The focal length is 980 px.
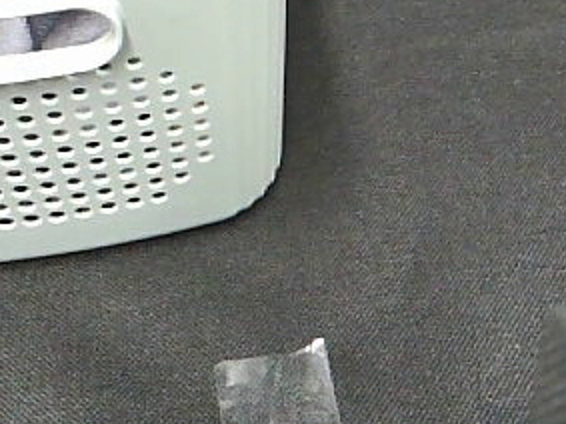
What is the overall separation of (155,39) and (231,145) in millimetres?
73

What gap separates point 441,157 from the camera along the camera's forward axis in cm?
45.8

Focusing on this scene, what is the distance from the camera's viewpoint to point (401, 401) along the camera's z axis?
0.388 metres

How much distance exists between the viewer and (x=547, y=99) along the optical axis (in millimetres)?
477

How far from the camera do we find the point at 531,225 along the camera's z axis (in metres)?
0.435

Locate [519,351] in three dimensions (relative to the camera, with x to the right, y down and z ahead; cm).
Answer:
(9.3, 5.4, 40.1)

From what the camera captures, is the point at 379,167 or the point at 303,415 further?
the point at 379,167

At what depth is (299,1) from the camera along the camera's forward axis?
0.520m

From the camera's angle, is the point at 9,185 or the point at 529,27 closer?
the point at 9,185

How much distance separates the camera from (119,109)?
0.352m

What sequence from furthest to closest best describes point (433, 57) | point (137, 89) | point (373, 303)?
1. point (433, 57)
2. point (373, 303)
3. point (137, 89)

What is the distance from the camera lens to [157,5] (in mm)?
314

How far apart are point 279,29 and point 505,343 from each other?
15.5 centimetres

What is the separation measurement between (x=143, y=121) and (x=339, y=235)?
0.370 ft

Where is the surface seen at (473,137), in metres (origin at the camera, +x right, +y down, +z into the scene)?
(0.089, -0.035, 0.464)

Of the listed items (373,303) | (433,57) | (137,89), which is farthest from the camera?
(433,57)

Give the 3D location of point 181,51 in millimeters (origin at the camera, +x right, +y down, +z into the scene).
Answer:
(-35, -56, 337)

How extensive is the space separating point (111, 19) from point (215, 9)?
1.47 inches

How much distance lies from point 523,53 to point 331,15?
0.329ft

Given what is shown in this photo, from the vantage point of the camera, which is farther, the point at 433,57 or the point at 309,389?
the point at 433,57

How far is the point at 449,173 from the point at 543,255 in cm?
5.6

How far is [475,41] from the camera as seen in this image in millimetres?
501

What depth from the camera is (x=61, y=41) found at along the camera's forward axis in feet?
1.255
